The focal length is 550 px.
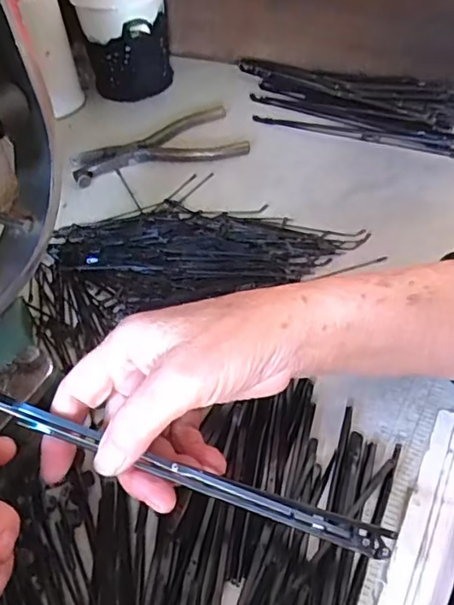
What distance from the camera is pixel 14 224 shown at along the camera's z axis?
0.865ft

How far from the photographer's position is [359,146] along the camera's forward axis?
48.9 cm

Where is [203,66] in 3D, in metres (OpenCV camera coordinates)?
(-0.027, -0.271, 0.634)

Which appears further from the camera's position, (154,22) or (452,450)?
(154,22)

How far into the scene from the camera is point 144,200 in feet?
1.524

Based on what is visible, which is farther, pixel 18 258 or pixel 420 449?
pixel 420 449

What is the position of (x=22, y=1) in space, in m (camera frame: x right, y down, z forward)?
(-0.188, -0.277, 0.500)

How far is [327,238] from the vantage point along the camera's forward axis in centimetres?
40.7

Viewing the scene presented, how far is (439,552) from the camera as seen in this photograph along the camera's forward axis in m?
0.252

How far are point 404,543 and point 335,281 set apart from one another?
0.123 m

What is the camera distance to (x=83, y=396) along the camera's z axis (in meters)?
0.255

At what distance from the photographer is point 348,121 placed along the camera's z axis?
513mm

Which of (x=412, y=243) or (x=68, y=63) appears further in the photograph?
(x=68, y=63)

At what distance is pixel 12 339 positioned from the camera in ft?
1.123

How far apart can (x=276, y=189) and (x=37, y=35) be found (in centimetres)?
28.1

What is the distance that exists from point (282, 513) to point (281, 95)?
0.446 metres

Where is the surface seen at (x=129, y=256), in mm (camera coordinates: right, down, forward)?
(-72, -34, 401)

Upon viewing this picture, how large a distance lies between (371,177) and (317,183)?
1.75 inches

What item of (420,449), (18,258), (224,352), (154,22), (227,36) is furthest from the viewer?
(227,36)

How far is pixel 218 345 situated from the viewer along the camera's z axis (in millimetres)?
233

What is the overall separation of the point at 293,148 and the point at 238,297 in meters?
0.288

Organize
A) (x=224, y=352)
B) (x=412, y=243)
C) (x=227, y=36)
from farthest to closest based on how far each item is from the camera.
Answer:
(x=227, y=36) → (x=412, y=243) → (x=224, y=352)

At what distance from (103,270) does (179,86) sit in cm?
30.5
